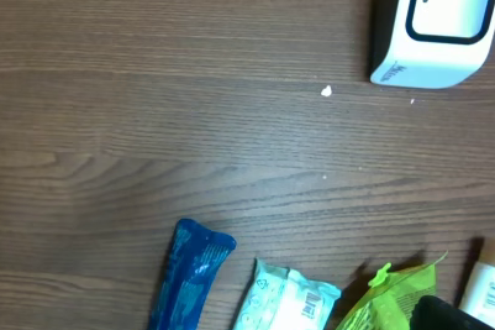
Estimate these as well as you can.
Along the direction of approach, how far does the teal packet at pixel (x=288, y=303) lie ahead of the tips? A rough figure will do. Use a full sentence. For the fingertips to be even with the teal packet at pixel (x=288, y=303), the arm must advance 8 inches.
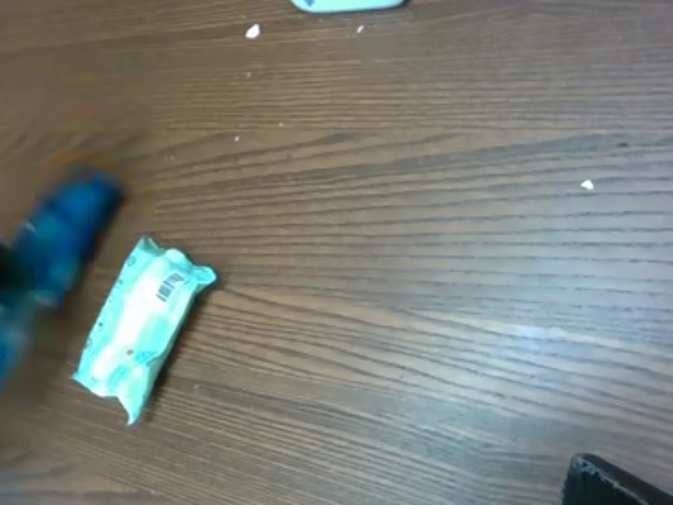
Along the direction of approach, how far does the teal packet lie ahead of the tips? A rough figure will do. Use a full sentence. For the fingertips to be even with the teal packet, the arm must advance 13 inches.
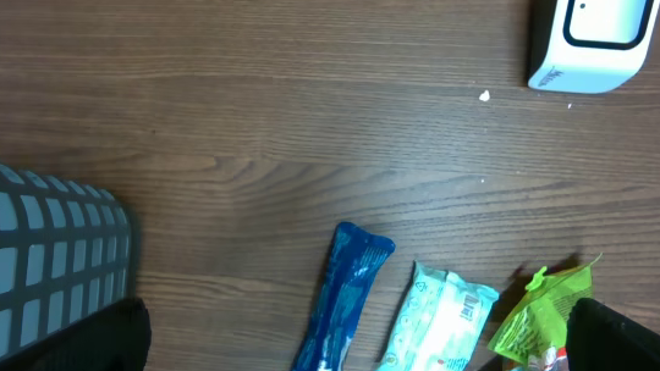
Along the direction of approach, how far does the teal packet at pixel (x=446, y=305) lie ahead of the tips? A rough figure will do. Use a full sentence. For the fingertips to be even with the teal packet at pixel (x=446, y=305), the arm must advance 8 inches.
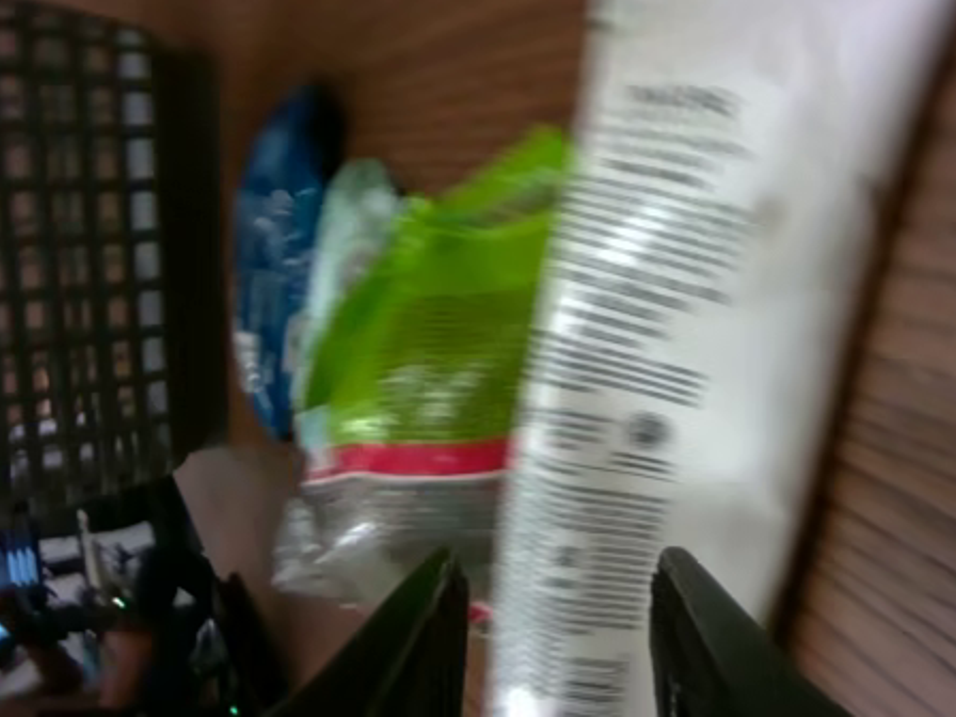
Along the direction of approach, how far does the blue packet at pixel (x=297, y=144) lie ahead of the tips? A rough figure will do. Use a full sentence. For the fingertips to be even with the blue packet, the arm must advance 10 inches.
